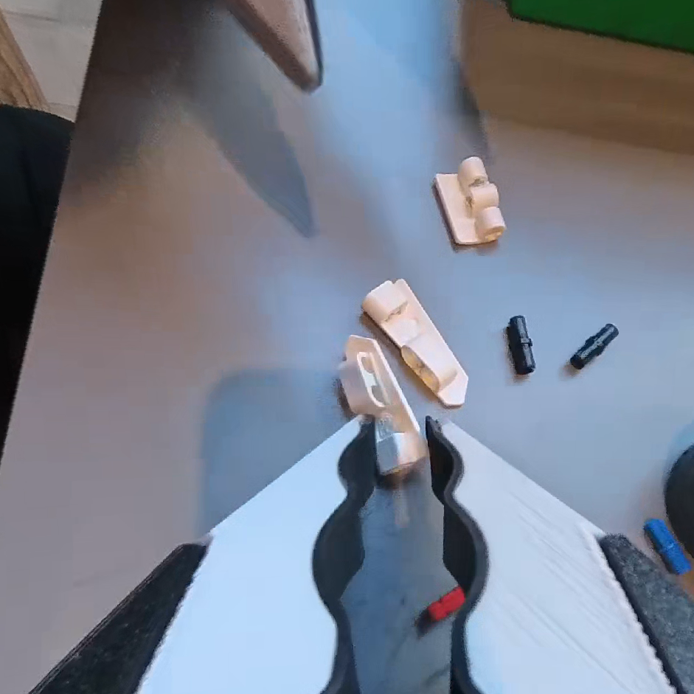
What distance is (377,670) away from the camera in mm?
128

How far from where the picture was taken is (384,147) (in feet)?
0.659

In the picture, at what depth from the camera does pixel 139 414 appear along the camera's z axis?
0.156 metres

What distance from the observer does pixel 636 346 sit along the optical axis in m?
0.174

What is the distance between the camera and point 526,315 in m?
0.177

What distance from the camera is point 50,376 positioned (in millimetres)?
160

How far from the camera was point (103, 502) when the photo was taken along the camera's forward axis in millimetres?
145

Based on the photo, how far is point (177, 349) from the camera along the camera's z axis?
0.542 feet

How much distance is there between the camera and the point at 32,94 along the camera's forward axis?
960 mm
